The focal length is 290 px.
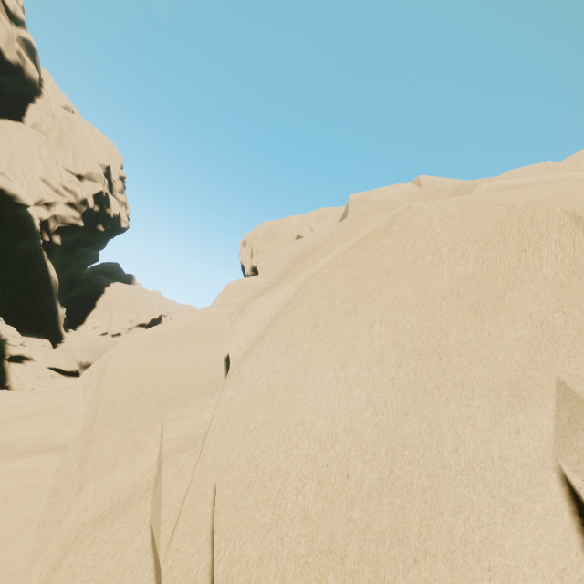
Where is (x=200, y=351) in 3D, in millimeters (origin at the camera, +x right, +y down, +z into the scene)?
(-1095, 714, 3486)

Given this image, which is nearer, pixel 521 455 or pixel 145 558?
pixel 521 455

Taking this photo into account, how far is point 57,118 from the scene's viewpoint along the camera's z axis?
45.4 metres

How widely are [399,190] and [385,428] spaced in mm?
4043

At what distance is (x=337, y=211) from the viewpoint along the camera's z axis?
253 inches

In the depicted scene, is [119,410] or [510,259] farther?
[119,410]

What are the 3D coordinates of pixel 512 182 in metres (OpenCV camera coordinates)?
(2.35, -1.17, 3.12)

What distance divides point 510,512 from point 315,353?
116 cm

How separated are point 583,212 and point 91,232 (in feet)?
196

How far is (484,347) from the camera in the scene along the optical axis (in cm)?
166

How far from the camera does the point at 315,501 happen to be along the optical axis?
4.33 ft

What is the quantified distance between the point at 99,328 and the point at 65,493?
180 ft

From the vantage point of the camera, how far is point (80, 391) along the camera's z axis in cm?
687

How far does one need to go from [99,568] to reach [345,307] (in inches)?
87.9

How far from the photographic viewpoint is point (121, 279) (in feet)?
245

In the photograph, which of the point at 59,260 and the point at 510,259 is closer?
the point at 510,259

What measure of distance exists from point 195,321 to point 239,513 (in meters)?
3.11

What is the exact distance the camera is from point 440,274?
2133 millimetres

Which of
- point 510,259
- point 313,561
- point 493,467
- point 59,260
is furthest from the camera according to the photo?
point 59,260

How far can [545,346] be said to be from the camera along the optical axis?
5.32ft

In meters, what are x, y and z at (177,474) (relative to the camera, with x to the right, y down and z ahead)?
(-0.77, 1.23, 1.97)

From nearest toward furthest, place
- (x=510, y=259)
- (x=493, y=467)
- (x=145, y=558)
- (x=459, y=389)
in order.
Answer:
(x=493, y=467), (x=459, y=389), (x=145, y=558), (x=510, y=259)

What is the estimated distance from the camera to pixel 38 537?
7.45 feet
